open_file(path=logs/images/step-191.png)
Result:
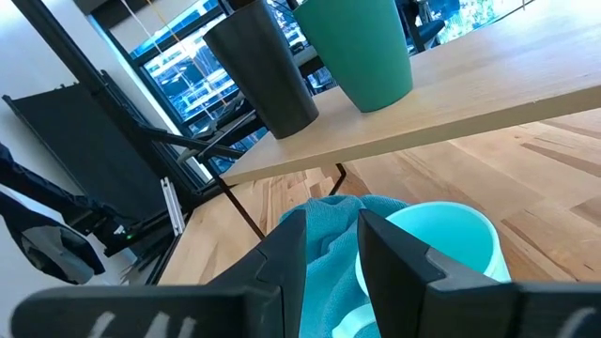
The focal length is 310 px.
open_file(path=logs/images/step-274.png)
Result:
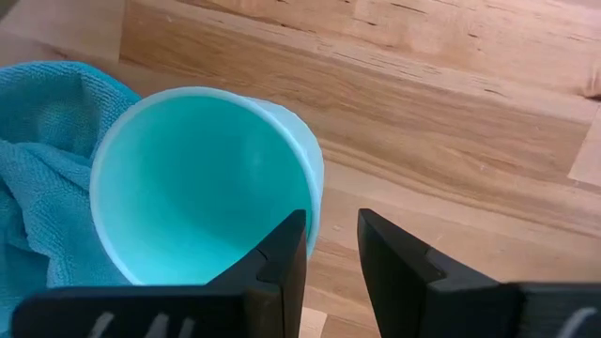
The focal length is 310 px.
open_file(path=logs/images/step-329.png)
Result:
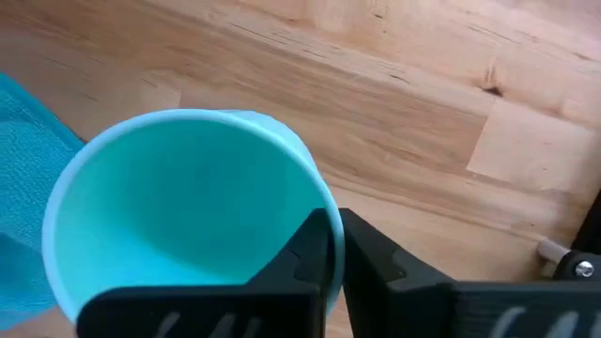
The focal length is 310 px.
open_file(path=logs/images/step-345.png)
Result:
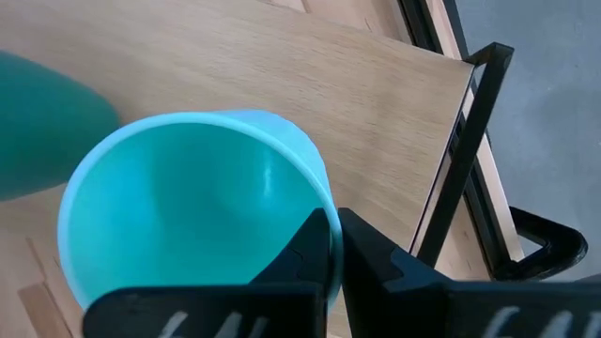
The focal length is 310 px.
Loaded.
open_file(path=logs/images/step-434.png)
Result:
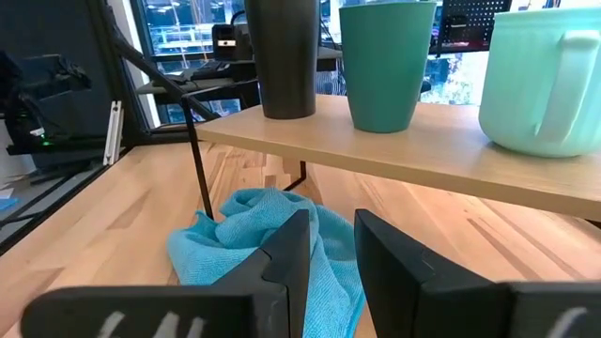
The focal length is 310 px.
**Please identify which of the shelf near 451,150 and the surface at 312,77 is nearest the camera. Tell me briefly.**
That would be the shelf near 451,150.

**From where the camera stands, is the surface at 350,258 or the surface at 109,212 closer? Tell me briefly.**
The surface at 350,258 is closer.

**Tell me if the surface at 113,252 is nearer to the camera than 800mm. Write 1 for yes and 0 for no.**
1

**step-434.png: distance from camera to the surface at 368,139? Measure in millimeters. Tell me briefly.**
Depth: 265mm.

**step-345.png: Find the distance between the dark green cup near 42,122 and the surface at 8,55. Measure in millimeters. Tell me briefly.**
About 33mm, straight-line.

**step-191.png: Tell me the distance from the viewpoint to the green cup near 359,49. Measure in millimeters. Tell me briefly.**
Maybe 241mm.

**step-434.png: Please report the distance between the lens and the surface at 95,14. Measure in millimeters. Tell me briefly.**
Approximately 608mm.

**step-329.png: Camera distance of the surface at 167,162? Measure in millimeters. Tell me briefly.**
Estimated at 120mm.

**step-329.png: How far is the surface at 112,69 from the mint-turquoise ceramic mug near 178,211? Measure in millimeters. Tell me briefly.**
Best guess: 95mm.

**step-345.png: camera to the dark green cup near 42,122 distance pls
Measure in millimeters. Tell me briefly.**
Depth: 129mm.

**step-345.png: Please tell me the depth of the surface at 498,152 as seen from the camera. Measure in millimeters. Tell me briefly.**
I'd estimate 1214mm.

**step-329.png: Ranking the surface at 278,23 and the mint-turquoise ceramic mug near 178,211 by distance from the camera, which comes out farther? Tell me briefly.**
The farther one is the surface at 278,23.

